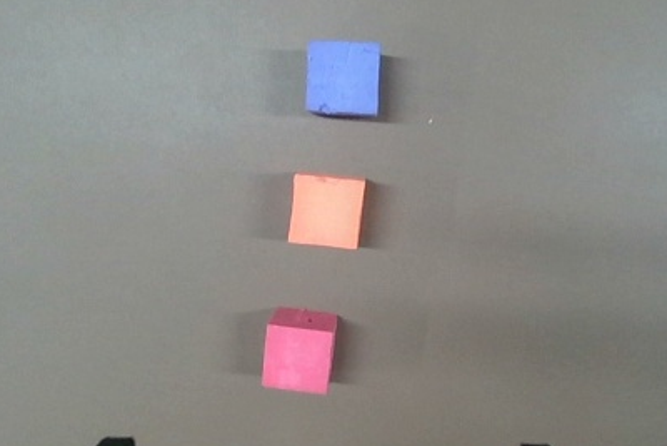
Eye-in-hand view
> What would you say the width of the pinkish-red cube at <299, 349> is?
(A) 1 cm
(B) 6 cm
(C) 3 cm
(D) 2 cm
B
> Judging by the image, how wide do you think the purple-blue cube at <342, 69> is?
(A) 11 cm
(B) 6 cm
B
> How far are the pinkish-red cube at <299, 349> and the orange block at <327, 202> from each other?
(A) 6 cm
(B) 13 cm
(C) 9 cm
B
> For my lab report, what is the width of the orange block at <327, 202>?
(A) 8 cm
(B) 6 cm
B
